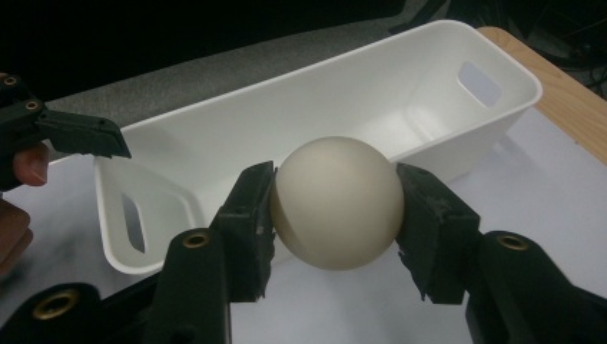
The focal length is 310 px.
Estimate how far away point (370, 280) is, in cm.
23.3
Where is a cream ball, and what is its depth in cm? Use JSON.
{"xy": [337, 202], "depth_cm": 7.2}
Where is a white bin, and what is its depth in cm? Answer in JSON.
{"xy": [301, 122], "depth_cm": 26.1}
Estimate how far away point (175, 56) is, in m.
1.132
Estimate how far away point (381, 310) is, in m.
0.221
